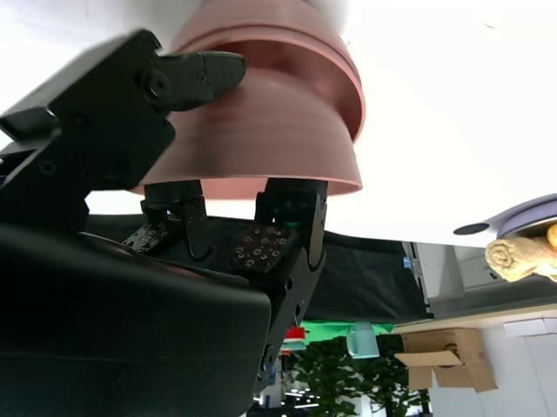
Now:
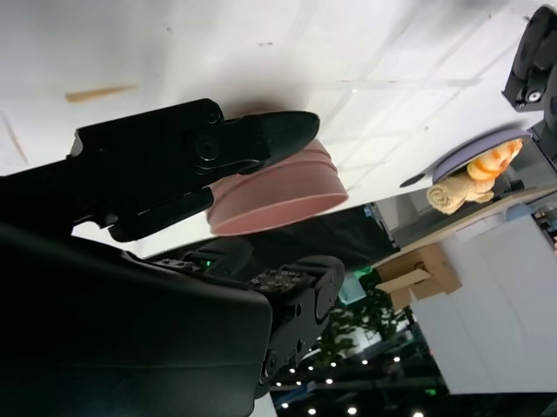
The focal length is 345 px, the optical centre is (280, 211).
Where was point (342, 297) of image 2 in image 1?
[351, 348]
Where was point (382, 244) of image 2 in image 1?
[414, 304]
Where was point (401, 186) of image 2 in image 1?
[456, 232]
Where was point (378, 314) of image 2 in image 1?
[390, 387]
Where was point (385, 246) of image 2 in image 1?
[418, 307]
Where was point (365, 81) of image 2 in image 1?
[445, 18]
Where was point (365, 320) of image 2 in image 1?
[374, 389]
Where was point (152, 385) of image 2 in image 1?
on the gripper
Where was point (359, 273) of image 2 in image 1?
[379, 328]
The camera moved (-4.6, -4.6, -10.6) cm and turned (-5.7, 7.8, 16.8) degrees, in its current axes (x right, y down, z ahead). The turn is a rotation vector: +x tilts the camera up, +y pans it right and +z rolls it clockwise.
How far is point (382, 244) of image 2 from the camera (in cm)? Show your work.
Same point in image 1: (414, 304)
Lens distortion: small
Corrected for the turn = (414, 304) rotated by (5.7, -7.8, -16.8) degrees = (376, 232)
Disparity in y = 232 - 244 = -12 px
Pixels from centre = 232 - 211 = 21 px
Depth = (focal length × move down - pixels from centre × move ahead) / disparity = (345 × (-4.6) - 21 × (-10.6)) / (-12) = (-1587 - (-222.6)) / (-12) = -1364.4 / (-12) = 113.7 cm
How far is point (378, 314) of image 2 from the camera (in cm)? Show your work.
Same point in image 1: (390, 387)
Lens distortion: small
Corrected for the turn = (390, 387) rotated by (5.7, -7.8, -16.8) degrees = (375, 311)
Disparity in x = 375 - 378 = -3 px, too small to triangulate
Depth ≈ 366.3 cm
